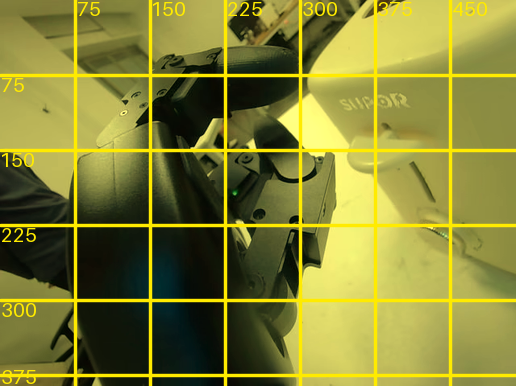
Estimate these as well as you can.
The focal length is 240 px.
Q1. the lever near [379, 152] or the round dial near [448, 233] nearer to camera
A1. That's the lever.

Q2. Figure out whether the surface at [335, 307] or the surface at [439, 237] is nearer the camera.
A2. That's the surface at [439, 237].

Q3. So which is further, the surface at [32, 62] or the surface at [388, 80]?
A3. I'd go with the surface at [32, 62].

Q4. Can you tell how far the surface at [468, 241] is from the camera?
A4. 13.9 centimeters, roughly.

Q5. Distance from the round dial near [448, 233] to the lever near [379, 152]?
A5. About 7.6 centimeters apart.

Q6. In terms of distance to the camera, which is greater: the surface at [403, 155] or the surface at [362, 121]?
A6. The surface at [362, 121] is deeper.

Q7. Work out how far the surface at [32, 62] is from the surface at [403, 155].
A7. ~301.0 centimeters

